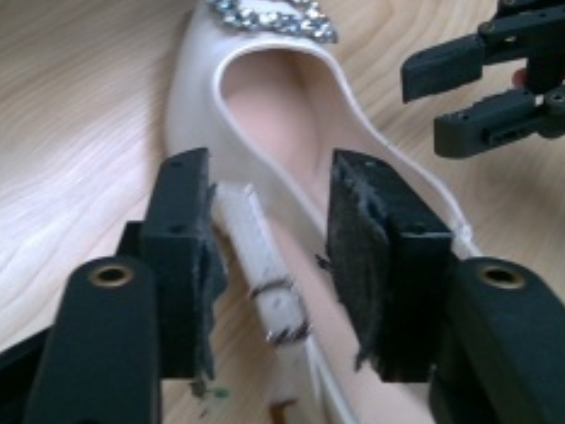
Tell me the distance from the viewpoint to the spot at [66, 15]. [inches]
8.6 in
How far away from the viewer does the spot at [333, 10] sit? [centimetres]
31.9 cm
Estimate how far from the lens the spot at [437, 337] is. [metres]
0.083 m
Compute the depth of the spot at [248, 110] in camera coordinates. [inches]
9.4 in
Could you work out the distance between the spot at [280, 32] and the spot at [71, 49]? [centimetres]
8.9 cm
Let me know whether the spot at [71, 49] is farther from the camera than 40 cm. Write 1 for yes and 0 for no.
0
